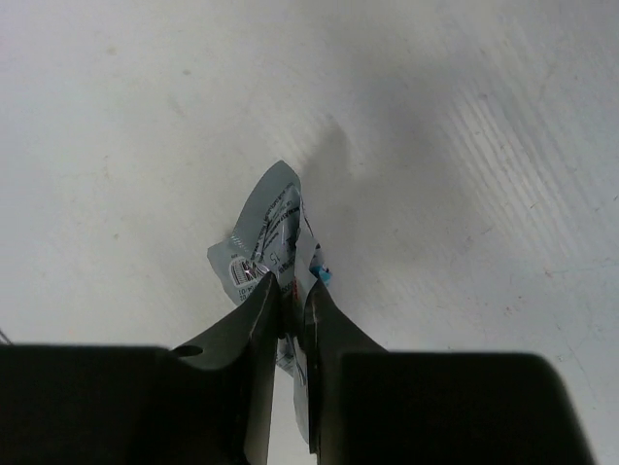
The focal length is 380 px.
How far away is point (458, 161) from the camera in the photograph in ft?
0.486

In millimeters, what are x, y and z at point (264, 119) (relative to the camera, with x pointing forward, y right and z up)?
(163, -19, 48)

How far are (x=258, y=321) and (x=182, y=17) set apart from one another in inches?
5.33

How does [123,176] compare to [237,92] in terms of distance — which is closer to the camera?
[237,92]

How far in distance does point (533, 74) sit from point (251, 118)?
109 mm

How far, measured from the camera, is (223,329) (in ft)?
0.290

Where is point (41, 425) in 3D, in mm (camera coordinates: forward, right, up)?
(30, -21, -15)

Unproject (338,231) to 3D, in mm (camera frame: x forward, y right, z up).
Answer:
(170, 13, 1)

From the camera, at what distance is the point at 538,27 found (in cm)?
12.8

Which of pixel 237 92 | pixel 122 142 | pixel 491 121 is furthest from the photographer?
pixel 122 142

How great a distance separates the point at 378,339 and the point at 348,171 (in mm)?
82

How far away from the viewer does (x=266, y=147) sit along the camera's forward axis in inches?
6.56

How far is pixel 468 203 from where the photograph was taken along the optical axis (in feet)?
0.499

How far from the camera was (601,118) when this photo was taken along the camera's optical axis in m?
0.131

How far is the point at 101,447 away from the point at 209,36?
6.45 inches

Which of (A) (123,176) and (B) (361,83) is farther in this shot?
(A) (123,176)

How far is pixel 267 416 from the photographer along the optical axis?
0.102m

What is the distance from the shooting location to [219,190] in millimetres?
179

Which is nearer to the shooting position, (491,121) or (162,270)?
(491,121)

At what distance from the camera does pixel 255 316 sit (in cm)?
9.6

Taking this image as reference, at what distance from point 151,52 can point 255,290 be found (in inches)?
4.72

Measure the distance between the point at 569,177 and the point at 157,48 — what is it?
0.574ft

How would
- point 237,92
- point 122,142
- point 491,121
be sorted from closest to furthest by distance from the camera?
point 491,121 < point 237,92 < point 122,142
